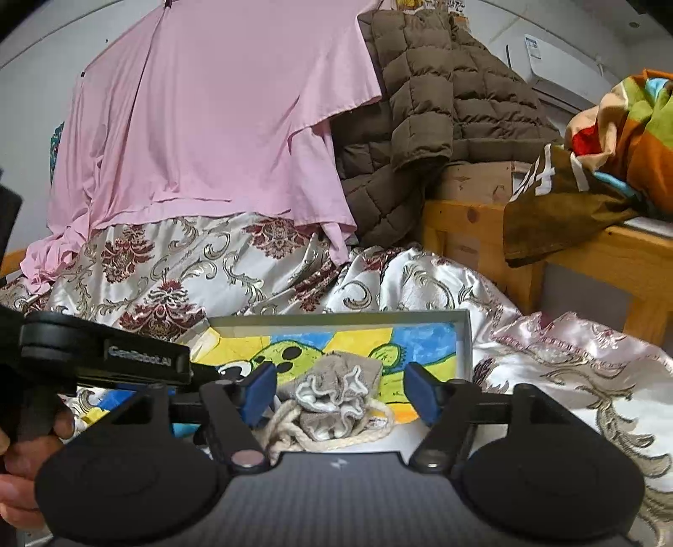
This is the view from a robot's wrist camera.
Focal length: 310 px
How distant is the crumpled beige pouch near (337, 394) from the spot at (331, 157)? In centimeters, please. Digits only. 61.7
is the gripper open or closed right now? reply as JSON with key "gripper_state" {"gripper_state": "open"}
From the camera's point of view, is the spot at (245, 334) or the spot at (547, 196) farther away? spot at (245, 334)
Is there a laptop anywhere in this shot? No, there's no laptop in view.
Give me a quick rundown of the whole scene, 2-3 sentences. A black gripper with blue-tipped fingers is in front of a shallow grey-edged box with a colorful cartoon-like picture inside and a crumpled drawstring bag in it. Behind it are shiny patterned fabric, a pink cloth, a brown quilted item and a multicolored cloth draped over wooden furniture. A hand is holding the device at the left, and a wall-mounted AC unit shows at upper right.
Which of the two, the spot at (571, 177) or the crumpled beige pouch near (337, 394), is further from the camera? spot at (571, 177)
